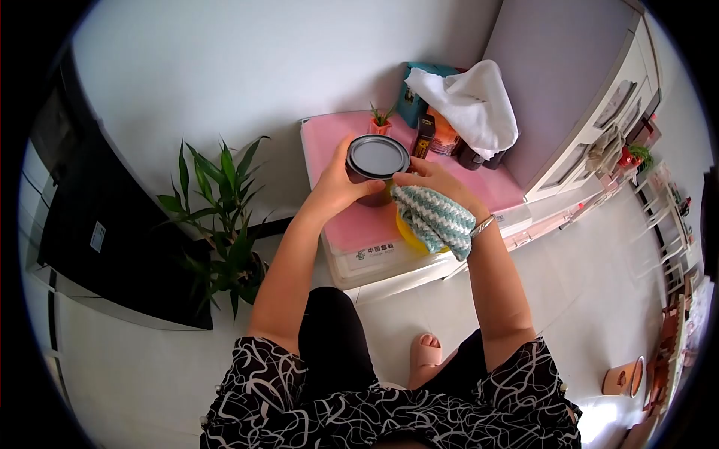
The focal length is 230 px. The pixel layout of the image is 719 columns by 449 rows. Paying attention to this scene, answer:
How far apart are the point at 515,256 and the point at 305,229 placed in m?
1.089

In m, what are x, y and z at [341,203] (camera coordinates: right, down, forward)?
(-0.039, -0.030, 0.307)

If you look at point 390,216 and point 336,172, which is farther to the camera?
point 390,216

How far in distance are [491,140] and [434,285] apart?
23.69 inches

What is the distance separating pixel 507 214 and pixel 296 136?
49.5 centimetres

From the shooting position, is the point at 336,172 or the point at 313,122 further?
the point at 313,122

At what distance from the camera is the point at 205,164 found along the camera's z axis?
0.343 meters

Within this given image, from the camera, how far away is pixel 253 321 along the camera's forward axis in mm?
269

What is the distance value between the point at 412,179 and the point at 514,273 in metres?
0.181

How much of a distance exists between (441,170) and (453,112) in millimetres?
158

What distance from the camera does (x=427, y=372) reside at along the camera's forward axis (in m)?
0.601

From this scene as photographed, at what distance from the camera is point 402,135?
1.623 feet

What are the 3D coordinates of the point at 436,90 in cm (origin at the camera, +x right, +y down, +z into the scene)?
(12.6, -25.6, 36.9)

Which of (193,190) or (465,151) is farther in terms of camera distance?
(465,151)

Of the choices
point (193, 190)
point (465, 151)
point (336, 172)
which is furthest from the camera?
point (465, 151)

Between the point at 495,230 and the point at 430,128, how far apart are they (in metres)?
0.214

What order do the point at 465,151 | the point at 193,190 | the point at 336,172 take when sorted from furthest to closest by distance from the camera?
1. the point at 465,151
2. the point at 193,190
3. the point at 336,172

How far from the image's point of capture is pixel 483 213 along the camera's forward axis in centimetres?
25.5

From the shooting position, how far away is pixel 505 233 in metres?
0.405

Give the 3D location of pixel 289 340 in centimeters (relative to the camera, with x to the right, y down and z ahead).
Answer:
(-11.1, 15.9, 27.4)

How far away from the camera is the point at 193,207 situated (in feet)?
1.153

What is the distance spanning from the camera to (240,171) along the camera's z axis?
0.435 metres

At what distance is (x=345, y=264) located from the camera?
0.327 m
